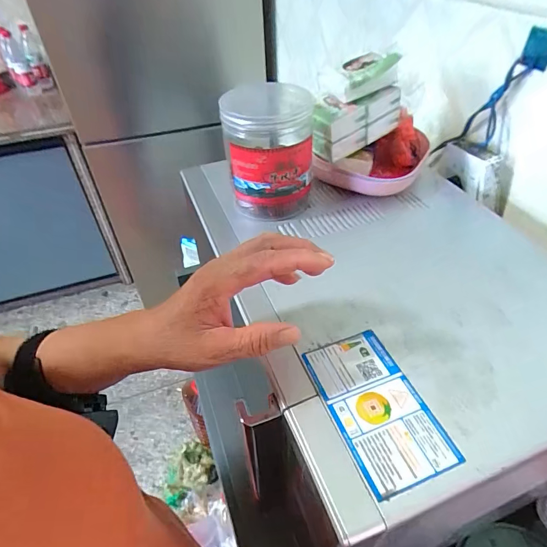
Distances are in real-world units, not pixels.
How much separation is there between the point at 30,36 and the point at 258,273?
6.115 ft

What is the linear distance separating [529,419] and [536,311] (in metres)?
0.11

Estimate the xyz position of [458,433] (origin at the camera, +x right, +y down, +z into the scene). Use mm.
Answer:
(127, 110, 264)

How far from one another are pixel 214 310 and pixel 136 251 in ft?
4.63

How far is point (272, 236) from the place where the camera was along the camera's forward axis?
26.5 cm

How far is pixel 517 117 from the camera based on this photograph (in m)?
0.48

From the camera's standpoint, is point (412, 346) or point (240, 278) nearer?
point (240, 278)

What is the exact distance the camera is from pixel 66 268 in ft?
5.38

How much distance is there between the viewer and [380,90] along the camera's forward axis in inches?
17.34

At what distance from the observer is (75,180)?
4.872 ft

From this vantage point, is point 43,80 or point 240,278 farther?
point 43,80

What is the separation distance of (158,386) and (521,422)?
138.8 cm

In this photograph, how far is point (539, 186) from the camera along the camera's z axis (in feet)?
1.60

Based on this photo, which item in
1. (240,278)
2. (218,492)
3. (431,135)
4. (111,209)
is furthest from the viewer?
(111,209)

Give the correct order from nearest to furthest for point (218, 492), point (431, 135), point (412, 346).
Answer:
point (412, 346), point (431, 135), point (218, 492)

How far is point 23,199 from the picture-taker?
1.48 m

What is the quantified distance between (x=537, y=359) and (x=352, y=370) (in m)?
0.15

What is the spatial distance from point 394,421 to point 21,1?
6.452 ft

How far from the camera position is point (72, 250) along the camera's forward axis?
162.2 cm

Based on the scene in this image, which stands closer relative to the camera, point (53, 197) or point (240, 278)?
point (240, 278)

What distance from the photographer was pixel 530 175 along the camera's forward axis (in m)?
0.49

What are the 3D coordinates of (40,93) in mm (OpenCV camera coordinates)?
(-949, -734, 1567)

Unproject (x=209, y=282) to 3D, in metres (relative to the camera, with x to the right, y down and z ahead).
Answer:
(-0.041, 0.005, 0.248)
